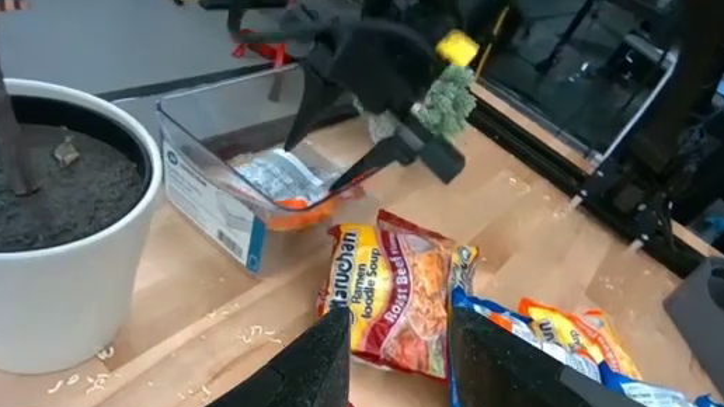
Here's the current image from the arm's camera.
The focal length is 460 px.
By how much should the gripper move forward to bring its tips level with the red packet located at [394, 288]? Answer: ~245 millimeters
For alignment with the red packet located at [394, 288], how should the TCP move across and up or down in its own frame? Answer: Right 21 millimeters; down 107 millimeters
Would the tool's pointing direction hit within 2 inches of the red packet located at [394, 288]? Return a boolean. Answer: False
